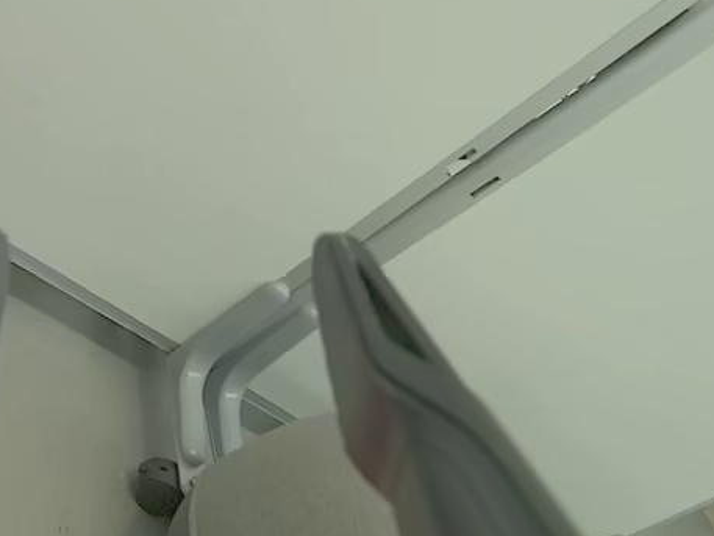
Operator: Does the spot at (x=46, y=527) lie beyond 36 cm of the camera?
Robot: yep
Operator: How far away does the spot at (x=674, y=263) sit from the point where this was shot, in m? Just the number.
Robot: 1.056
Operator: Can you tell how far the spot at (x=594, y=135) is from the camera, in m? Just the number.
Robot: 0.878
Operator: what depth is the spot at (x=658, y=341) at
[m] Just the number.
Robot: 1.167
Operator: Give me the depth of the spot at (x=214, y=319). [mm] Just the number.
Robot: 921
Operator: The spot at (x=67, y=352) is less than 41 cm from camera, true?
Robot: nope
